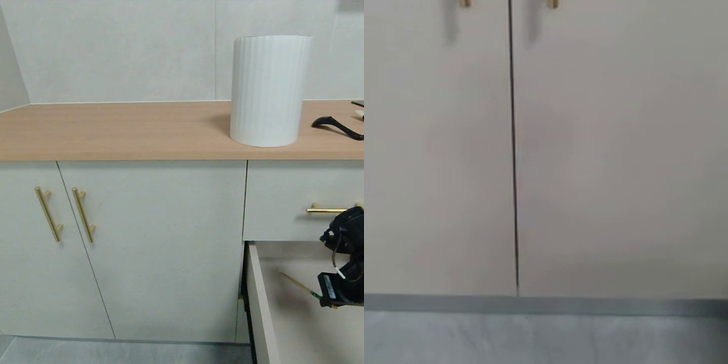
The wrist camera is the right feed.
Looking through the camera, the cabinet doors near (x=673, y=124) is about 55.9 centimetres away.
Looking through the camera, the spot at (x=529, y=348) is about 80.6 centimetres away.
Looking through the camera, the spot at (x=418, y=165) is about 58.5 centimetres away.
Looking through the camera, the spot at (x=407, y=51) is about 49.5 centimetres away.
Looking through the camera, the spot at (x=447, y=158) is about 58.0 centimetres away.
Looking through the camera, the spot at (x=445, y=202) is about 62.3 centimetres away.
